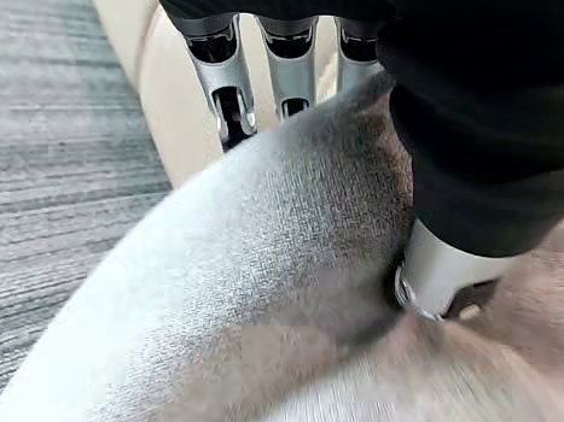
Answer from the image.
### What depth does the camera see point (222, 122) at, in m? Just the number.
0.138

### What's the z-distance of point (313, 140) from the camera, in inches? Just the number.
3.8

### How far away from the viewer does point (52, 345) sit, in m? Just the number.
0.100

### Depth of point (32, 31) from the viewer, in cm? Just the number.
46.6

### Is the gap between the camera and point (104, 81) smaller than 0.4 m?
no

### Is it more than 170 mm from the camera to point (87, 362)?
no

